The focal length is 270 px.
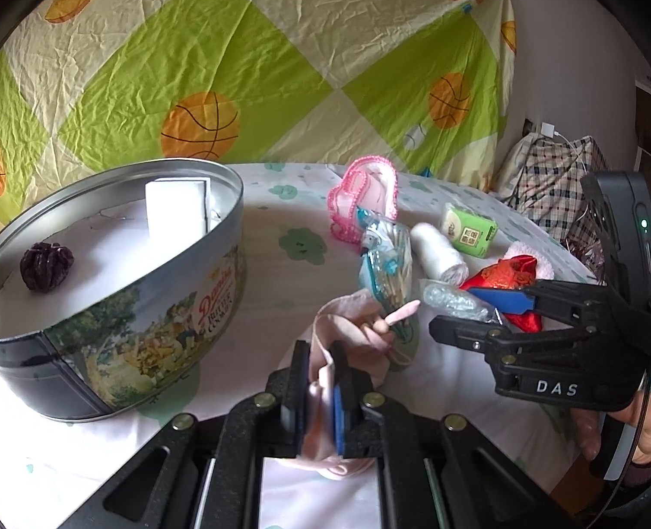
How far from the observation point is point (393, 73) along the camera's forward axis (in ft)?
1.422

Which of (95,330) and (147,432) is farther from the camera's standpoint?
(147,432)

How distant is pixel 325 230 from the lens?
0.279 meters

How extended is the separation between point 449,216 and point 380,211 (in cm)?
9.2

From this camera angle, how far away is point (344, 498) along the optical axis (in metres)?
0.079

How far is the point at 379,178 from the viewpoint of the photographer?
0.246m

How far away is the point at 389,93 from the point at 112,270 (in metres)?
0.570

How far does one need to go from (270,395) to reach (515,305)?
0.189 meters

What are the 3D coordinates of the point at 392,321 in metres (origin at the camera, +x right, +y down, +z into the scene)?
(0.036, 0.030, 0.135)

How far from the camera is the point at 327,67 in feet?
1.275

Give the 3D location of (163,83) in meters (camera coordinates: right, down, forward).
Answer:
(-0.266, -0.312, 0.304)

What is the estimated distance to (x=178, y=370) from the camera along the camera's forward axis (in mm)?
115

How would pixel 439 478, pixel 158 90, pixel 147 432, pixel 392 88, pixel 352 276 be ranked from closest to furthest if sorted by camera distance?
1. pixel 439 478
2. pixel 147 432
3. pixel 352 276
4. pixel 158 90
5. pixel 392 88

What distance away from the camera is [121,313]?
0.247 ft

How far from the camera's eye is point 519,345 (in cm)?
10.1

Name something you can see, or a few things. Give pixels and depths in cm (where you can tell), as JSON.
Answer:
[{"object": "white block", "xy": [176, 207], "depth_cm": 19.6}, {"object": "dark ball", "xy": [46, 266]}, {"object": "cookie tin", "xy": [124, 315], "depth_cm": 7.7}, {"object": "tablecloth", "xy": [275, 289], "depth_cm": 19.1}]

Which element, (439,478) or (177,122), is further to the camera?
(177,122)
